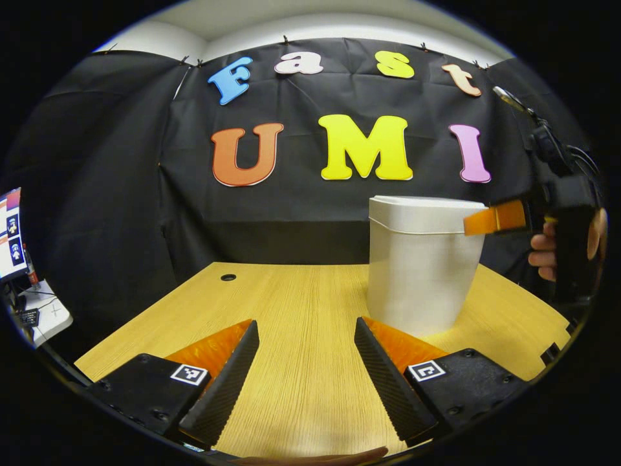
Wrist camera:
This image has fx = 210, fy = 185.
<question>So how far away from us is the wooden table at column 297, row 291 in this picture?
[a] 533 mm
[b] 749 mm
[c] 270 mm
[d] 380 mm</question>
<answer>a</answer>
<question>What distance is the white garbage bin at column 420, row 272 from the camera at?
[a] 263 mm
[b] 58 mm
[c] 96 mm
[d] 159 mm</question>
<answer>a</answer>
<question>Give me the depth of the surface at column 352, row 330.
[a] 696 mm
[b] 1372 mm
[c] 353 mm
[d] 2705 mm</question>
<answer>c</answer>
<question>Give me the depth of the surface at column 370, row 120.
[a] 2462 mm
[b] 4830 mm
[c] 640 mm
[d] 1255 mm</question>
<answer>c</answer>
